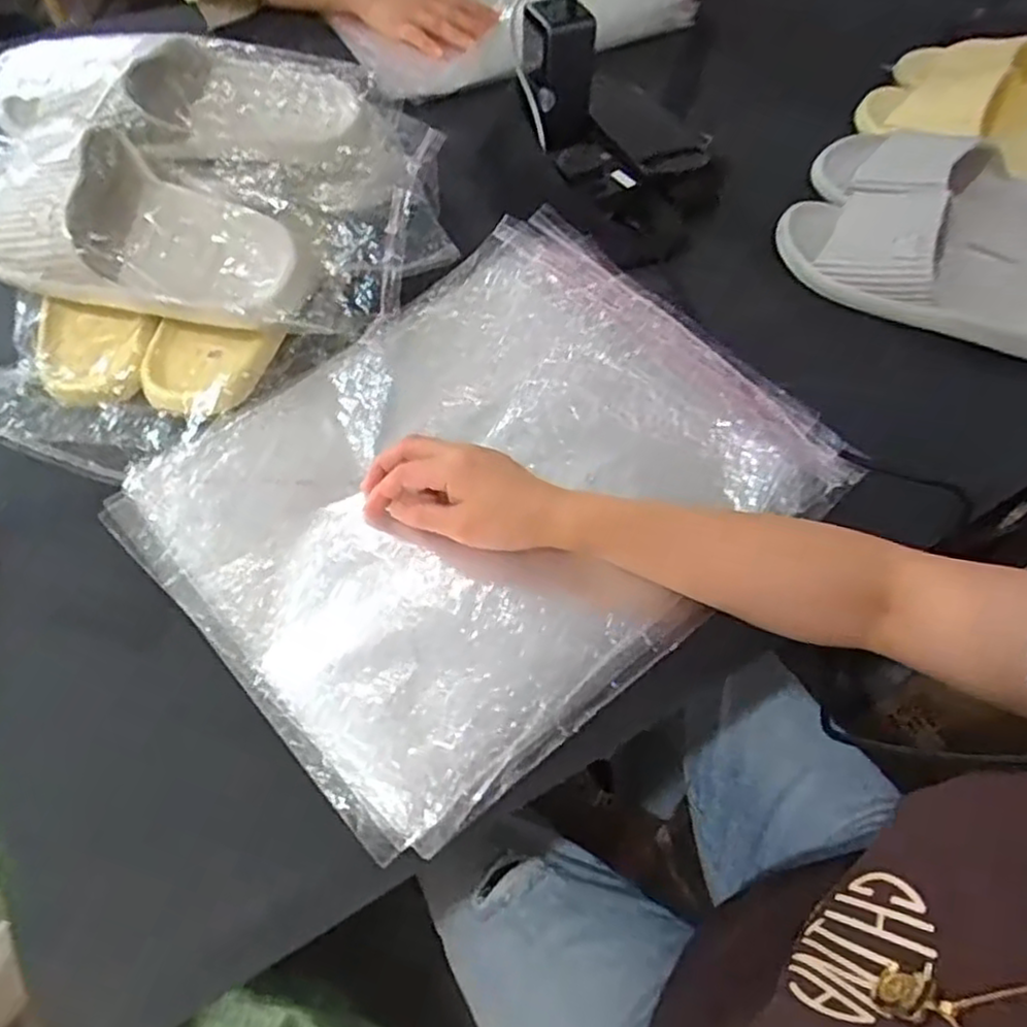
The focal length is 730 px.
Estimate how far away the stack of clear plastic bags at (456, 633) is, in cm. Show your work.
Opposite edges: (314, 785), (781, 390)
Physical size ≈ 41.4 cm
Size in the image = sqrt((781 - 314)^2 + (785 - 390)^2) = 612 px
Distance from the camera = focal length * physical size / size in the image = 730 * 41.4 / 612 = 49.4 cm
